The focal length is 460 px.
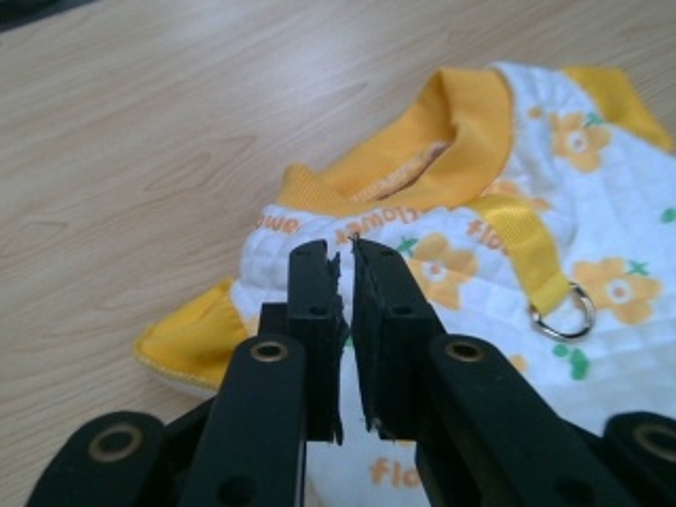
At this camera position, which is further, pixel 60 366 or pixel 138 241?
pixel 138 241

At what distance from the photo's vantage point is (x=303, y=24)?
0.290 metres

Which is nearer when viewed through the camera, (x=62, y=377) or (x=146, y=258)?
(x=62, y=377)

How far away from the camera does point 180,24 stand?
0.289m

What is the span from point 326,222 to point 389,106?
0.112 metres

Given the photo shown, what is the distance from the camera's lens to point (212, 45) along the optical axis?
0.277 metres

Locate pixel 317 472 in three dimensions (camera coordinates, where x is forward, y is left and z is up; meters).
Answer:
(0.118, 0.005, -0.057)

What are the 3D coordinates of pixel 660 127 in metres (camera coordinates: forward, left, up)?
(0.226, -0.148, 0.058)

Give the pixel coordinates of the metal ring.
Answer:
[560,311]

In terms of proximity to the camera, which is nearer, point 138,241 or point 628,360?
point 628,360

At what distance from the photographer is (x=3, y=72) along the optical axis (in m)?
0.258

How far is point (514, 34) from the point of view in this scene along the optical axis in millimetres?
285

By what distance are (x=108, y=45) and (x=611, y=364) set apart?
31.1cm

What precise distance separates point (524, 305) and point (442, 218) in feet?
0.135

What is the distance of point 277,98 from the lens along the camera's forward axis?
0.248 metres

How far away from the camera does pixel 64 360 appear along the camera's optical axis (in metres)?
0.162

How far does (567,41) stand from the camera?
11.10 inches

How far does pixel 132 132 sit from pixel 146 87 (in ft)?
0.121
